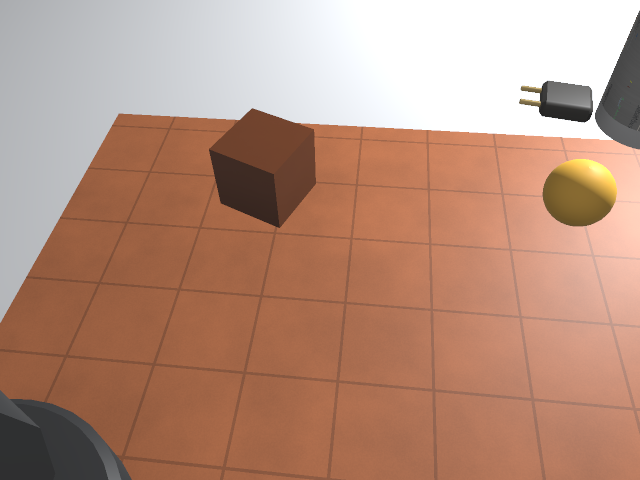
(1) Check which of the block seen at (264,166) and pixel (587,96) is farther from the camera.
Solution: Pixel (587,96)
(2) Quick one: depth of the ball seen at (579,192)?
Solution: Roughly 13 in
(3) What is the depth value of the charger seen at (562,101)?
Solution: Roughly 17 in
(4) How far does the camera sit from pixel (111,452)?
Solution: Roughly 10 in
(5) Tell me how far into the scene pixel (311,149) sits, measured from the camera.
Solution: Roughly 14 in
